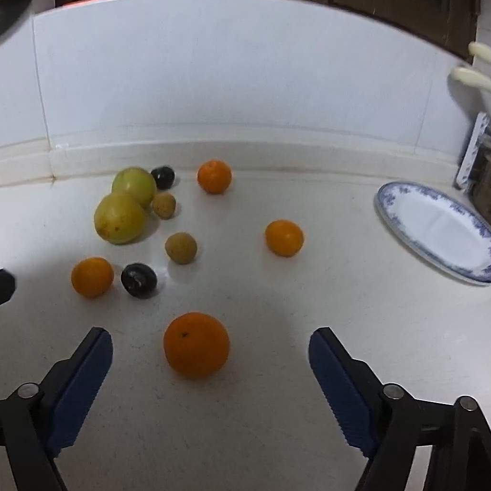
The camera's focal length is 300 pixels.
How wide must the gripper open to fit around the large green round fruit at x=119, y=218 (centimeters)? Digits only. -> 4.6
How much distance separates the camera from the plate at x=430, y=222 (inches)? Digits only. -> 12.2
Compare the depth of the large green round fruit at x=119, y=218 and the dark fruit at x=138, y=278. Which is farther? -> large green round fruit
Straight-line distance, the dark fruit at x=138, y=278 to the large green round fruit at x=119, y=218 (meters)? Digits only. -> 0.063
